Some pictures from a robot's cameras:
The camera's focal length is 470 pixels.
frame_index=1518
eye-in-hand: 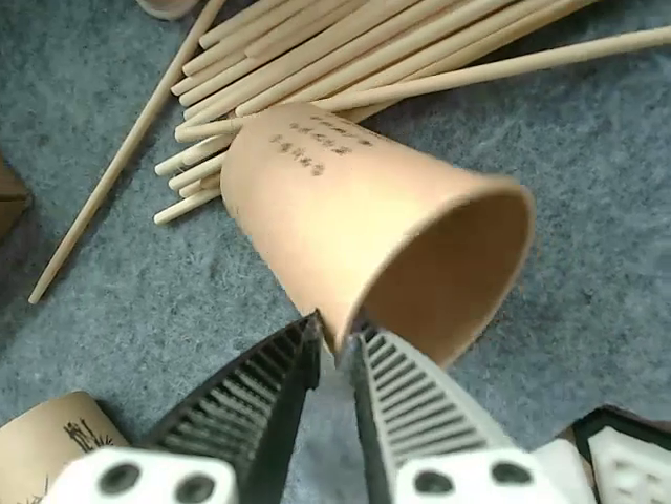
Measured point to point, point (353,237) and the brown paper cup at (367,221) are five millimetres apart.
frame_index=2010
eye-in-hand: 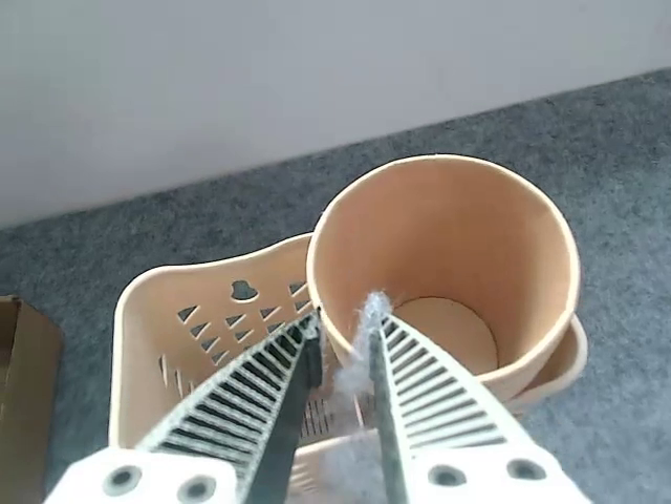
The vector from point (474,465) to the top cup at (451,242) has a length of one hundred eighteen millimetres.
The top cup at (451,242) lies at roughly one hundred eighty-five millimetres from the camera.
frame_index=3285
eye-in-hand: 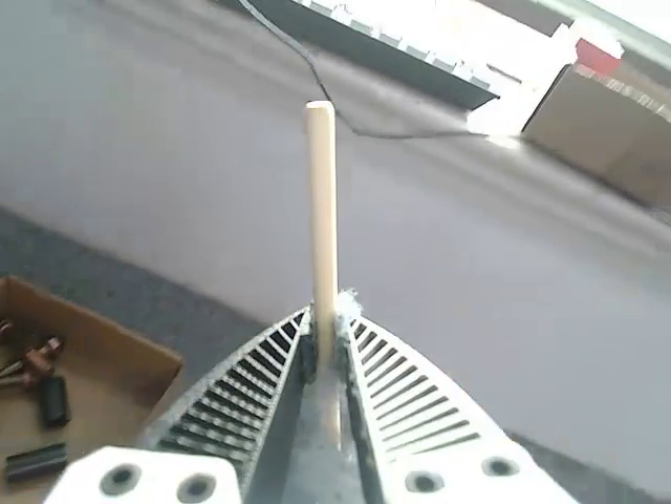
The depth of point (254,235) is four hundred forty-five millimetres.
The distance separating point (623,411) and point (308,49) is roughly four hundred forty-seven millimetres.
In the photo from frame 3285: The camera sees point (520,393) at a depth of four hundred eighty-one millimetres.
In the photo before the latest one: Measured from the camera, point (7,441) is two hundred fifty-eight millimetres away.
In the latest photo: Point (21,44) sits three hundred eighty-seven millimetres from the camera.
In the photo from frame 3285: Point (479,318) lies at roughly four hundred forty-four millimetres from the camera.
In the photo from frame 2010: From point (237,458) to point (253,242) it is three hundred four millimetres.
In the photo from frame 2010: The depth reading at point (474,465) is seventy-five millimetres.
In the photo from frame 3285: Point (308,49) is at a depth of three hundred fourteen millimetres.
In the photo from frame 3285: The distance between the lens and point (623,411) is four hundred sixty-eight millimetres.
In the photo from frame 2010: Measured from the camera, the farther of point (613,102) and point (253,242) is point (613,102).
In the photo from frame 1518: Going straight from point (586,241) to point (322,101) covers one hundred twelve millimetres.
